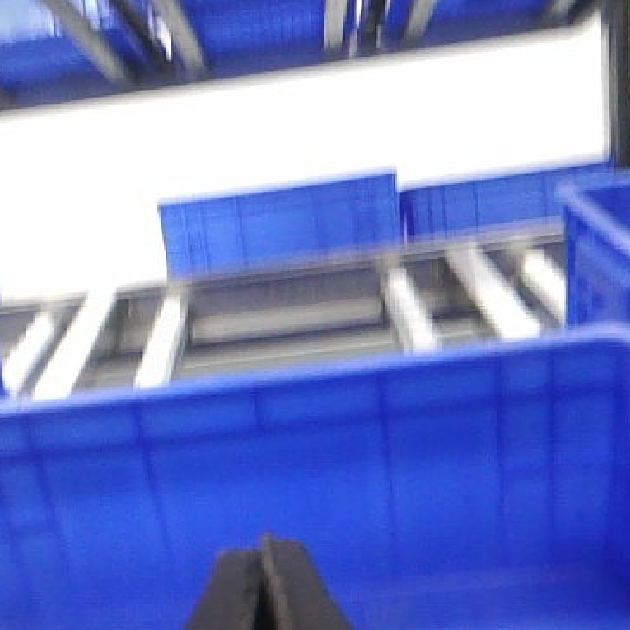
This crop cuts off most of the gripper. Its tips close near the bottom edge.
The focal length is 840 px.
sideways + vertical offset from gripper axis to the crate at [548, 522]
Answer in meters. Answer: right by 0.173 m and down by 0.179 m
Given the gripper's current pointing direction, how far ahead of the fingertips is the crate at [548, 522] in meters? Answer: about 0.330 m
